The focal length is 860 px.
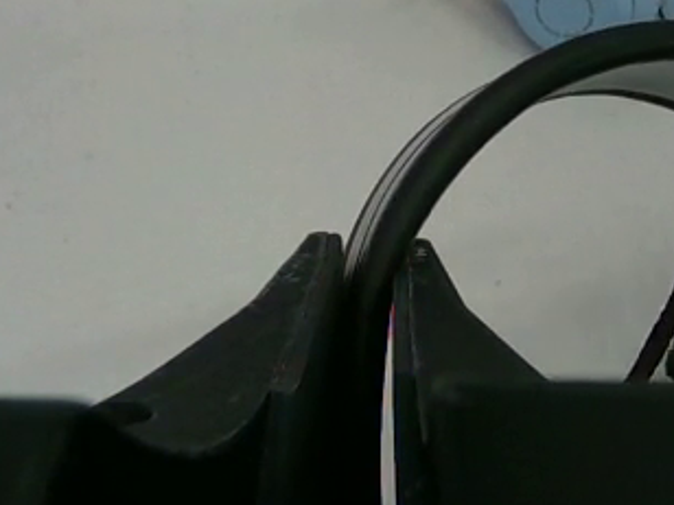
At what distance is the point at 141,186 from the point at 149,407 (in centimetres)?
31.0

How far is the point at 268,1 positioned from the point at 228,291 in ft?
0.582

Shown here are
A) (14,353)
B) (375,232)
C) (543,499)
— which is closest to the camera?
(543,499)

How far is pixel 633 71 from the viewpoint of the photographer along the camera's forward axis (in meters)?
0.146

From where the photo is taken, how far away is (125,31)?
423mm

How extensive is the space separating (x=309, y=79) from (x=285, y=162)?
0.182 feet

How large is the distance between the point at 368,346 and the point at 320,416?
16 mm

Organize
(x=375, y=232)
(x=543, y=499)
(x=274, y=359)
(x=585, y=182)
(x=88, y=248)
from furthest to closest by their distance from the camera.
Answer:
(x=585, y=182), (x=88, y=248), (x=375, y=232), (x=274, y=359), (x=543, y=499)

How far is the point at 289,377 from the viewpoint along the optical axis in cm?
8.9

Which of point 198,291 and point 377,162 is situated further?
point 377,162

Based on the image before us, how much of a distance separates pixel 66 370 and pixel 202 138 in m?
0.123

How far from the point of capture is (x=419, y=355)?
0.302 feet

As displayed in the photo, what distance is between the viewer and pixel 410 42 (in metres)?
0.462

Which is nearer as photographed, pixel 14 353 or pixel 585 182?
pixel 14 353

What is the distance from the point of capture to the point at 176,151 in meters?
0.393

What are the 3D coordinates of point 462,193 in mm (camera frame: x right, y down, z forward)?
(62, -29, 415)

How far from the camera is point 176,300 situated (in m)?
0.356

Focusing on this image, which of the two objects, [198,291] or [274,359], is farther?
[198,291]

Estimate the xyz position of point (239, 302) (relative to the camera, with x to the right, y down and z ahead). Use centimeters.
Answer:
(-4.0, 2.0, 36.2)

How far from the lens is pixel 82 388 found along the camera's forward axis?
33.1cm

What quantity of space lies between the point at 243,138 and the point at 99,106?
0.067 meters

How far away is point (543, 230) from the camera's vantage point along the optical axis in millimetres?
415

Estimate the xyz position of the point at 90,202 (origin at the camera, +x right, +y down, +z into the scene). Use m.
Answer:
(-0.104, -0.022, 0.371)
